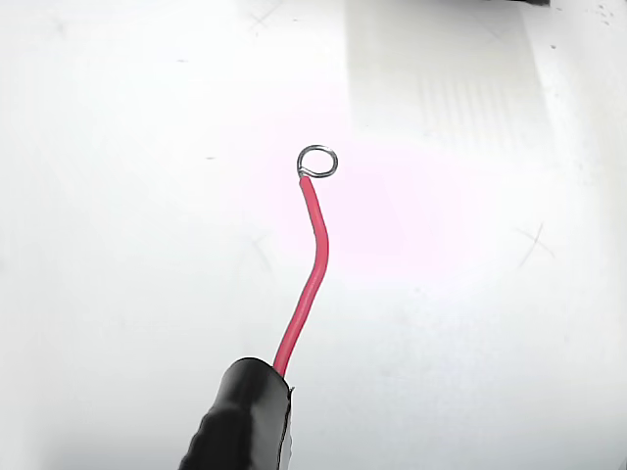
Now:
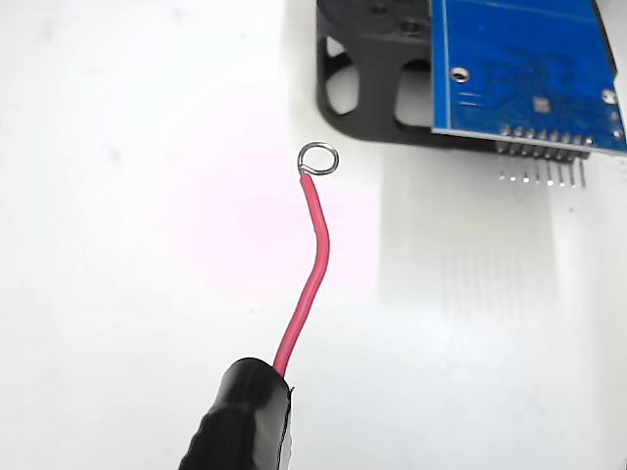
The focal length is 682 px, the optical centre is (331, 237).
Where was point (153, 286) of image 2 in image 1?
[100, 147]
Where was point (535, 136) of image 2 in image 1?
out of view
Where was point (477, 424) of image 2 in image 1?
[475, 268]
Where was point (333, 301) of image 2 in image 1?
[299, 142]
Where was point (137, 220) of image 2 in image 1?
[83, 85]
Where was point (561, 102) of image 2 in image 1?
out of view
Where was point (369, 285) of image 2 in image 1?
[338, 124]
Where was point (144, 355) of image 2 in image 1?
[91, 220]
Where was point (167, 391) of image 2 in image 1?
[117, 256]
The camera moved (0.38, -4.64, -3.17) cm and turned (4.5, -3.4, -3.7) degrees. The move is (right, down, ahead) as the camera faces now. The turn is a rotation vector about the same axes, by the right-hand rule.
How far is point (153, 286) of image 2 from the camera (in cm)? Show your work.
Same point in image 1: (100, 147)
Lens distortion: too large to triangulate
Depth ≈ 31.4 cm
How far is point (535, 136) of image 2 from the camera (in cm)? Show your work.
Same point in image 1: out of view, so can't triangulate
Depth ≈ 26.6 cm
